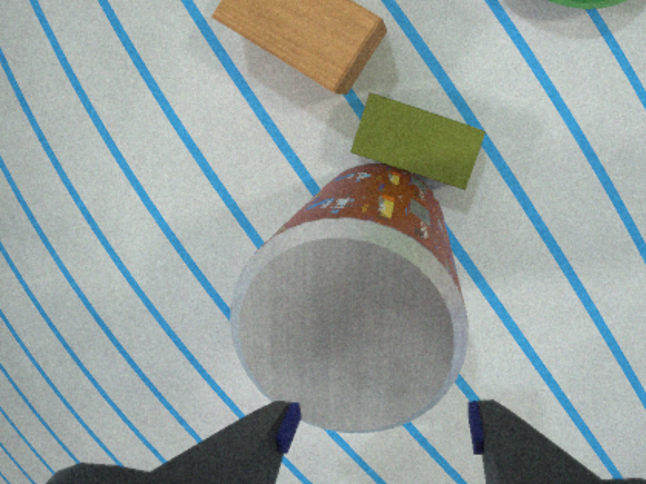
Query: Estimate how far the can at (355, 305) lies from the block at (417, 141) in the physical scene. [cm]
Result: Estimated: 10.3 cm.
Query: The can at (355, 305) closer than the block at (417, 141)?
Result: Yep
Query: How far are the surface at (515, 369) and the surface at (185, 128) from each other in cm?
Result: It's about 21.7 cm.
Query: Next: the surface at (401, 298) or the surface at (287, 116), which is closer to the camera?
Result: The nearer one is the surface at (401, 298).
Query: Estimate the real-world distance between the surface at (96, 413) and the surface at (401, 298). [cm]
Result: Around 28.7 cm, point to point.
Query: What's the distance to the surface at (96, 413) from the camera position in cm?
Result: Around 31.9 cm.
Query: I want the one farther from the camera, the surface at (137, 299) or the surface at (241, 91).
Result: The surface at (137, 299), by depth.
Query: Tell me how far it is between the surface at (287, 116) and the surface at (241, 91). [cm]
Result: Roughly 2.7 cm.
